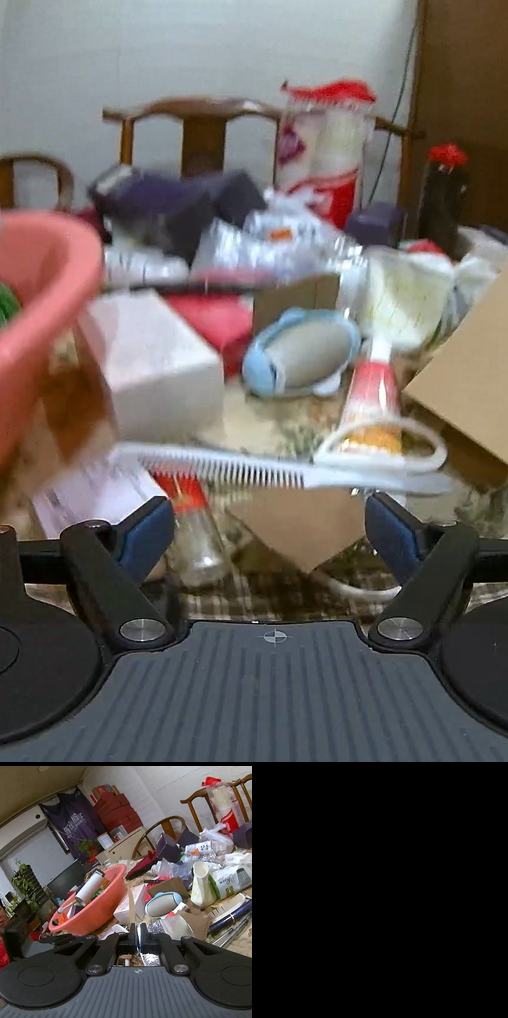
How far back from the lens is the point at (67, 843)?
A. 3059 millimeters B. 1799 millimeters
B
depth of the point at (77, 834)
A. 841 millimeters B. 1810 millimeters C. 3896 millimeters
B
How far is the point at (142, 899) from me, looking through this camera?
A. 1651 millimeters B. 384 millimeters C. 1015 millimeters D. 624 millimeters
B
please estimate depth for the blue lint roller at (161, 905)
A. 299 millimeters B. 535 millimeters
A
